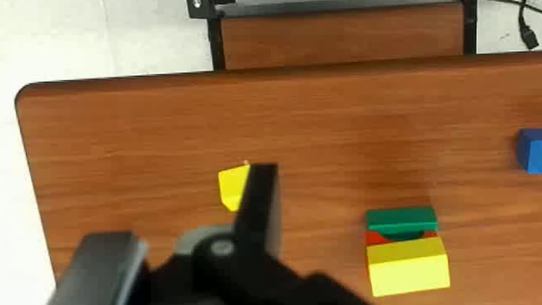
[INFO] deeper object, the yellow block @ x=410, y=267 vs pixel x=77, y=167: Pixel x=77, y=167
[INFO] pixel x=223, y=271 observed depth: 10.9 centimeters
[INFO] depth reading for pixel x=308, y=191: 54.7 centimeters
[INFO] measured depth of pixel x=279, y=217: 15.3 centimeters
[INFO] depth reading for pixel x=180, y=199: 56.3 centimeters
